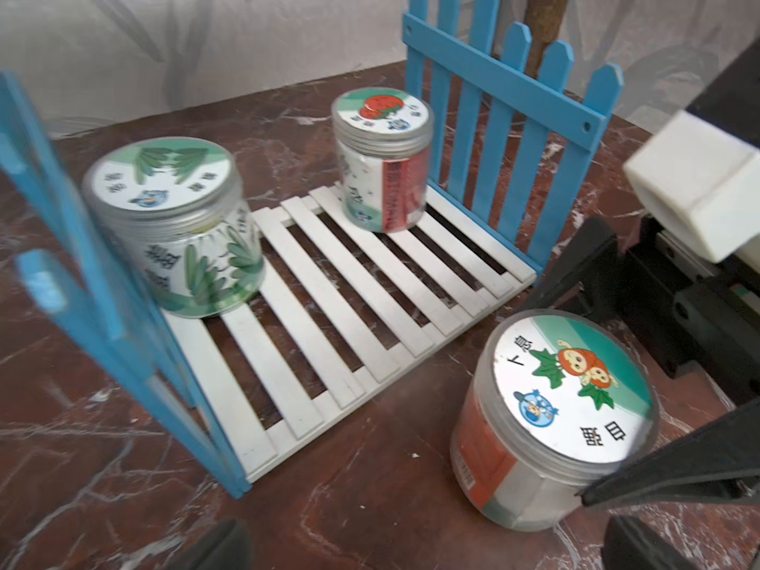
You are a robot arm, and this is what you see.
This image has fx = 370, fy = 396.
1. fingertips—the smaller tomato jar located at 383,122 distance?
approximately 11.3 in
